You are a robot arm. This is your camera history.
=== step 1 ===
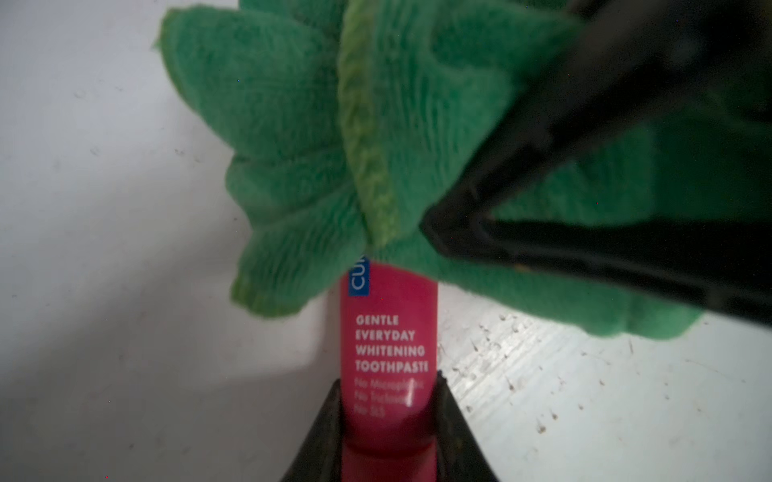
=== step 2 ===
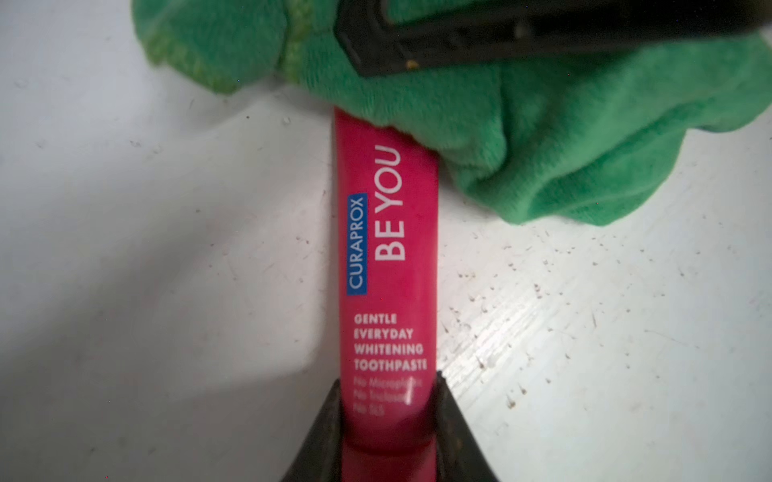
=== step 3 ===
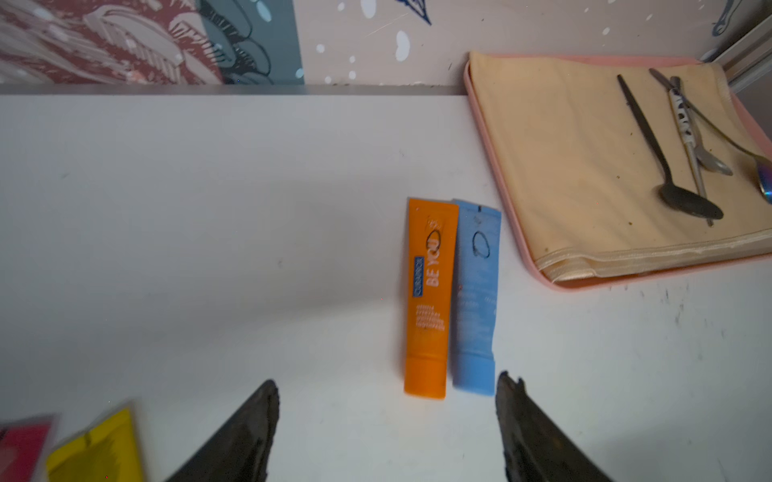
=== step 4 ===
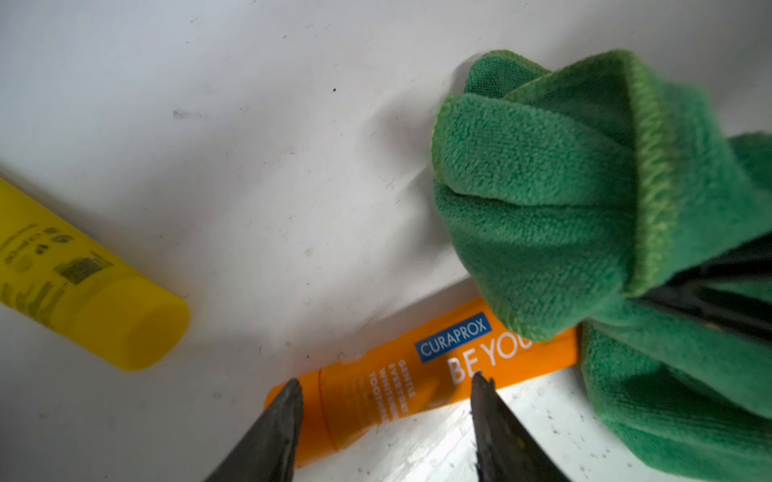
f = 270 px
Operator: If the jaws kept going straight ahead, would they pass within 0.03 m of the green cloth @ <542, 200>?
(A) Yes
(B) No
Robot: B
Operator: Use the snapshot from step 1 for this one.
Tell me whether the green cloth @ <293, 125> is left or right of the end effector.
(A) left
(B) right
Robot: A
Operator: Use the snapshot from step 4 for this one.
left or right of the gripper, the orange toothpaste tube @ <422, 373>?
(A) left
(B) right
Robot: B
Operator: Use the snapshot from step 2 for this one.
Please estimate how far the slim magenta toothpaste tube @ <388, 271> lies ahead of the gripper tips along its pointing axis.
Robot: 0.009 m
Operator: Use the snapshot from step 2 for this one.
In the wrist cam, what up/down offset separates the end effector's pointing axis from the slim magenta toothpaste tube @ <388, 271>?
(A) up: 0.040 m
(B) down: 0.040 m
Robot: A
